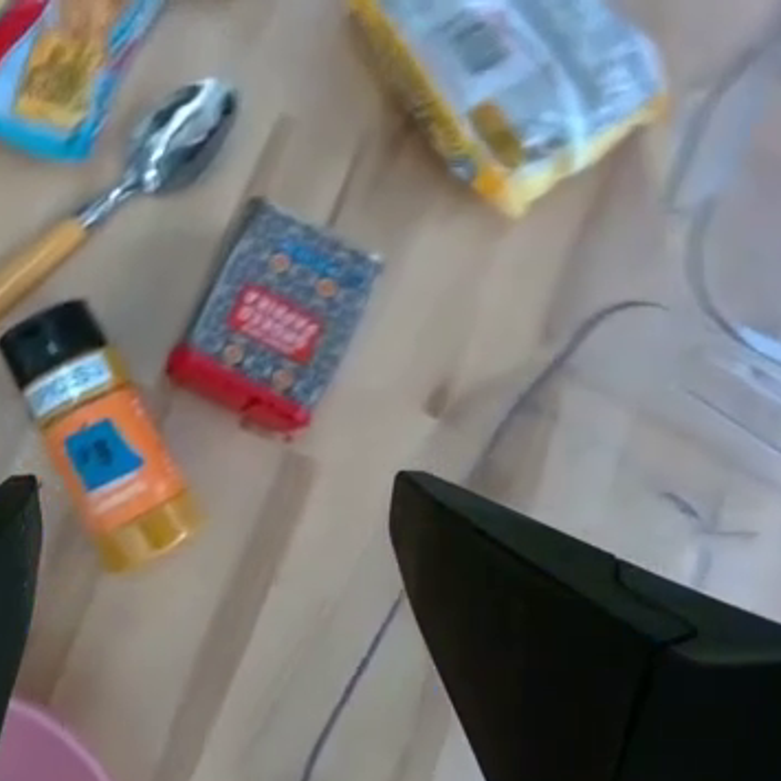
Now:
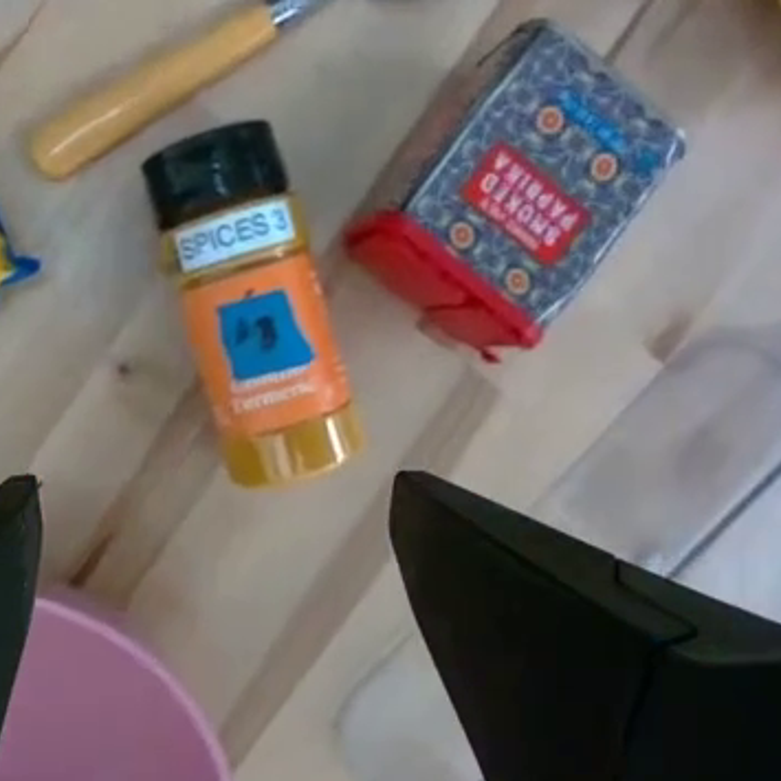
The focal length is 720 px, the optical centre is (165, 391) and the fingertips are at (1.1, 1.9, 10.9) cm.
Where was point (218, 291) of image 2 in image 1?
[63, 427]
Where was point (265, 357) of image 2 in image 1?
[106, 469]
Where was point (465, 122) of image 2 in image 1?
[219, 273]
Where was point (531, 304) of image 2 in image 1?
[296, 393]
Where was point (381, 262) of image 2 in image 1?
[193, 384]
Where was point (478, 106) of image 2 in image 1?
[226, 261]
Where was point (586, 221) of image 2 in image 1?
[324, 327]
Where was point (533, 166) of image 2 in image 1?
[275, 295]
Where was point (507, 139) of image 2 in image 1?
[251, 281]
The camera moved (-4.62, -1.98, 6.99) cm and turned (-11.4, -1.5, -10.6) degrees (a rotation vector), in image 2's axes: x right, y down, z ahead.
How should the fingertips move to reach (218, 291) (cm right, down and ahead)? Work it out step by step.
Same point in image 1: (63, 427)
Lens distortion: small
Corrected for the turn = (63, 427) rotated by (11.4, 1.5, 10.6) degrees = (89, 266)
Shift in x = 89 - 218 = -129 px
Pixels from centre = 89 - 165 = -76 px
Depth = (focal length * move right - pixels from centre * move ahead) / shift = (720 * (-4.62) - (-76) * 6.99) / (-129) = (-3326.4 - (-531.24)) / (-129) = -2795.16 / (-129) = 21.7 cm
Right of the camera = (x - centre x) * depth / focal length = (218 - 165) * 21.7 / 720 = 1.6 cm
Down from the camera = (y - centre y) * depth / focal length = (291 - 391) * 21.7 / 720 = -3.0 cm
From the fingertips = (right, down, depth) - fingertips = (1.6, -3.0, 21.7) - (1.1, 1.9, 10.9) = (0.5, -4.9, 10.8) cm
If I closed now, would that point be between the fingertips? no
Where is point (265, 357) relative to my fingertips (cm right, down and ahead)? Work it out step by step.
Same point in image 1: (106, 469)
Lens distortion: small
Corrected for the turn = (106, 469) rotated by (11.4, 1.5, 10.6) degrees = (125, 316)
Shift in x = 125 - 265 = -140 px
Pixels from centre = 125 - 165 = -40 px
Depth = (focal length * move right - pixels from centre * move ahead) / shift = (720 * (-4.62) - (-40) * 6.99) / (-140) = (-3326.4 - (-279.6)) / (-140) = -3046.8 / (-140) = 21.8 cm
Right of the camera = (x - centre x) * depth / focal length = (265 - 165) * 21.8 / 720 = 3.0 cm
Down from the camera = (y - centre y) * depth / focal length = (357 - 391) * 21.8 / 720 = -1.0 cm
From the fingertips = (right, down, depth) - fingertips = (3.0, -1.0, 21.8) - (1.1, 1.9, 10.9) = (1.9, -2.9, 10.9) cm
If I closed now, would that point be between the fingertips? no
